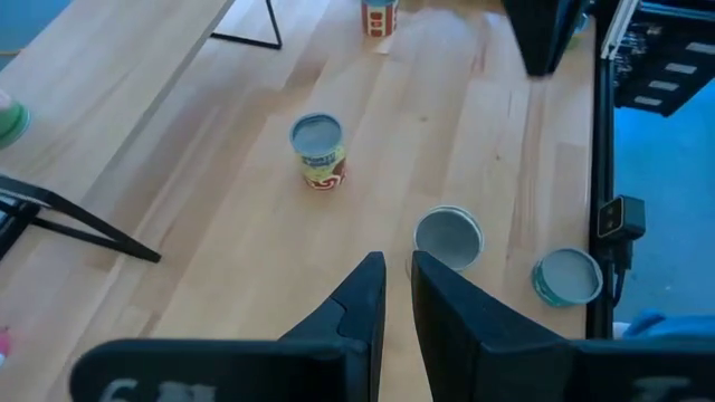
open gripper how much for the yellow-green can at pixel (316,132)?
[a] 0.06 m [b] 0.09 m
a
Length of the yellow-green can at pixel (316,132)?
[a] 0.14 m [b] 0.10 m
b
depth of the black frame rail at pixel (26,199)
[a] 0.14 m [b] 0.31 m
b
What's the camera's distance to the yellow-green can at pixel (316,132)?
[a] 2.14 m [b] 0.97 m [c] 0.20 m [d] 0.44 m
d
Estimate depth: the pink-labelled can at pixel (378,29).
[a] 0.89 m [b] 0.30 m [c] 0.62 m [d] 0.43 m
c
